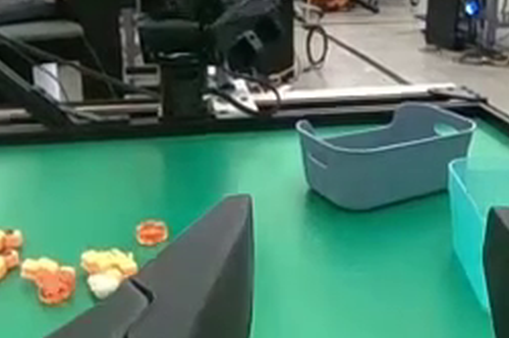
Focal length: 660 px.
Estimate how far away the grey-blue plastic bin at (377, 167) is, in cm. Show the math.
True size ≈ 14.3 cm
Edge pixels: (306, 169), (469, 143)
Size in the image = sqrt((469 - 306)^2 + (169 - 143)^2) = 165 px
Depth = focal length * true size / size in the image = 660 * 14.3 / 165 = 57.2 cm
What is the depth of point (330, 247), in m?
0.491
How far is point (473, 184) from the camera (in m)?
0.496
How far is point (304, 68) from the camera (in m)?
3.386
